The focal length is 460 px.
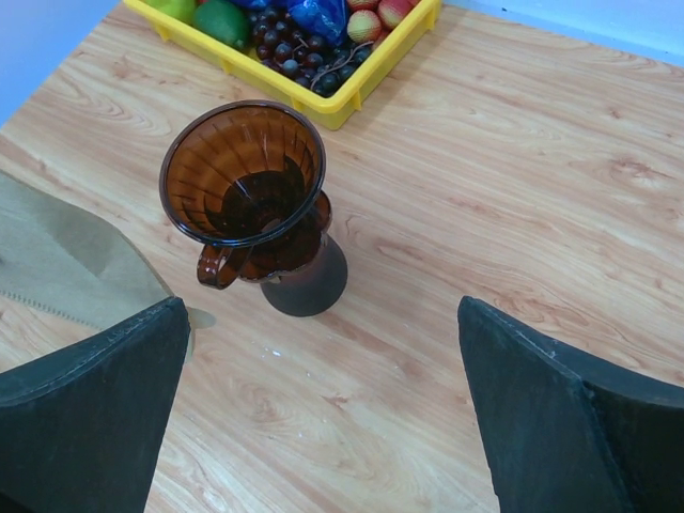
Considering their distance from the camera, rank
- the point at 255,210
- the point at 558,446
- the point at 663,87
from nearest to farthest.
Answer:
the point at 558,446 → the point at 255,210 → the point at 663,87

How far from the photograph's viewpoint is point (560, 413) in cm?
8.6

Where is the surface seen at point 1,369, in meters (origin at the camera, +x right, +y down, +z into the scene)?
(-0.365, 0.121, 0.473)

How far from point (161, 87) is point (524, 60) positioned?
1.519 ft

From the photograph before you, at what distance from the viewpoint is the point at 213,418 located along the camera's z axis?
16.86 inches

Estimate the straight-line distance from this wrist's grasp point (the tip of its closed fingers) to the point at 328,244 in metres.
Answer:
0.289

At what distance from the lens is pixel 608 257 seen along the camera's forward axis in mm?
446

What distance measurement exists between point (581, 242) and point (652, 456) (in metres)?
0.439

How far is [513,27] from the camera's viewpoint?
571 millimetres

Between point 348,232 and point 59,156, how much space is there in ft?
1.319

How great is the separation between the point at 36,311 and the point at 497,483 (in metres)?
0.535

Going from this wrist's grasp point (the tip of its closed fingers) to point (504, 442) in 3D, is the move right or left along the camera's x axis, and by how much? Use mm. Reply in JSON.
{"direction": "right", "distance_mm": 51}

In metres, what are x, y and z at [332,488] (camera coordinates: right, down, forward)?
(-0.008, 0.200, 0.394)

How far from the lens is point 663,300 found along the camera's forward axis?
42.4 cm

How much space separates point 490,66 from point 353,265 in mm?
299

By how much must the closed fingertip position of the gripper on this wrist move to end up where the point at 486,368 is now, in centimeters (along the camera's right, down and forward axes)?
(5.0, 1.3, -2.5)

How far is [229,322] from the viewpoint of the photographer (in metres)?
0.464

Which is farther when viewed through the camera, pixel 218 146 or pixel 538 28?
pixel 538 28

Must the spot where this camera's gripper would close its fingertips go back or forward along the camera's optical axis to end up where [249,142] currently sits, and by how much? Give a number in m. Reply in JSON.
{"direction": "forward", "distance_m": 0.168}

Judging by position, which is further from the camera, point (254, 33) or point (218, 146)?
point (254, 33)

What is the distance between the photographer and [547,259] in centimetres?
45.1

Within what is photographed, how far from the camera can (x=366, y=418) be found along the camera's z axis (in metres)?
0.412

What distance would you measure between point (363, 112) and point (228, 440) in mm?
388

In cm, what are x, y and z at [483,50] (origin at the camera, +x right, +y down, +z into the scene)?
(17.2, -25.1, 56.2)

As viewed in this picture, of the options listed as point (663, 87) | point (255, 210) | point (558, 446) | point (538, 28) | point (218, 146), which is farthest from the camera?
point (538, 28)

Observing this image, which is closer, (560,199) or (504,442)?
(504,442)

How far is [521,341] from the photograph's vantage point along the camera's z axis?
104 millimetres
